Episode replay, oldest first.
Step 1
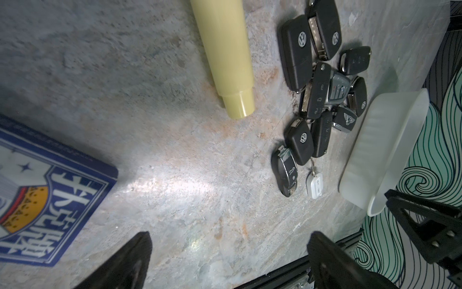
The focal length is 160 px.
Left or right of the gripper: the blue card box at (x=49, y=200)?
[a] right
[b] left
[b]

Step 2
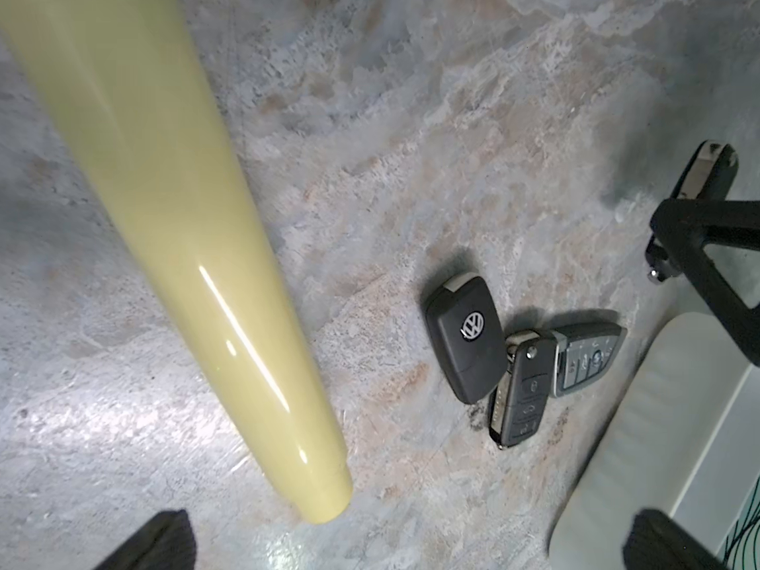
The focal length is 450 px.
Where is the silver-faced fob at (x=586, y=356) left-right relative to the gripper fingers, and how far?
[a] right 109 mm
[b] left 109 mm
[a]

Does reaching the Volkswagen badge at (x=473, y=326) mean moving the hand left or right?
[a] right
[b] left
[a]

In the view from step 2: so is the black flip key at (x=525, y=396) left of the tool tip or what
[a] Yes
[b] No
[b]

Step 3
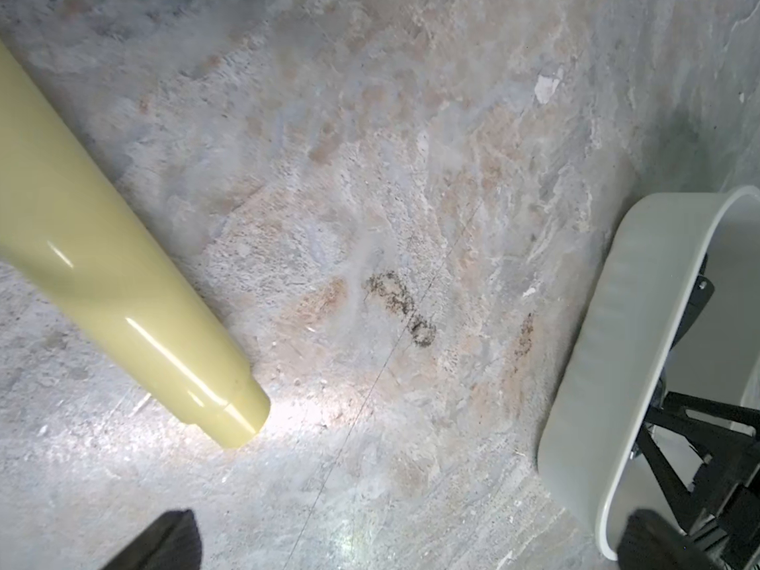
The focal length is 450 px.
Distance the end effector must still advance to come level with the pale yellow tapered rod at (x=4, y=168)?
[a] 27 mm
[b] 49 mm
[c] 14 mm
[b]

